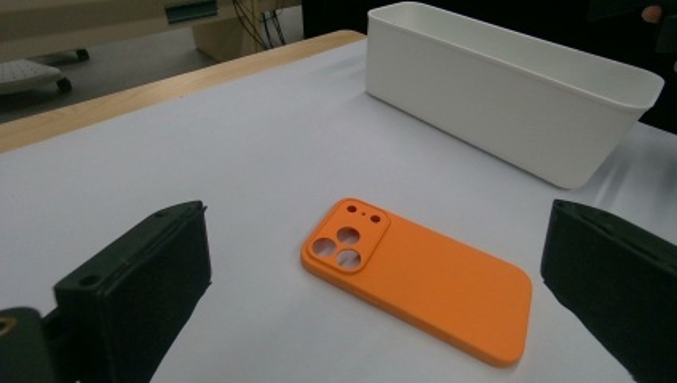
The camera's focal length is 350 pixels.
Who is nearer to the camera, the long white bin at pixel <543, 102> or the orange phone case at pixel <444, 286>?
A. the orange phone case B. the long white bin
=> A.
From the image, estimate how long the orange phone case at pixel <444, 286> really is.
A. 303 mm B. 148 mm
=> B.
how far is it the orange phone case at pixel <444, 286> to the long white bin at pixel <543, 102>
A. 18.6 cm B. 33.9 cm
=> A.
